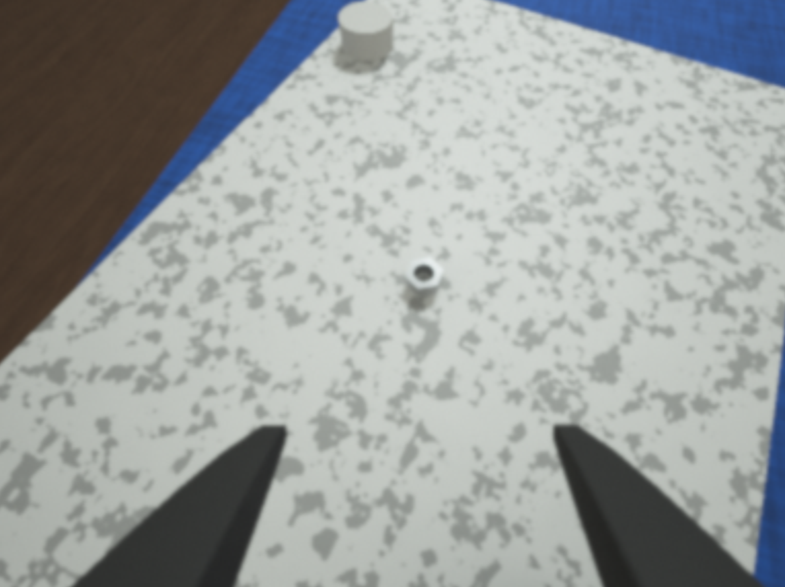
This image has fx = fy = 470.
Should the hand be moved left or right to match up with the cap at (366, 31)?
left
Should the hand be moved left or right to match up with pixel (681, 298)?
right
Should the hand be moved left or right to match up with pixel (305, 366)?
left
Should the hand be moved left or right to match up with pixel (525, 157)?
right
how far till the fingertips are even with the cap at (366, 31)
24.4cm
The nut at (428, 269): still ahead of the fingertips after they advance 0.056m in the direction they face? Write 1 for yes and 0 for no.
1
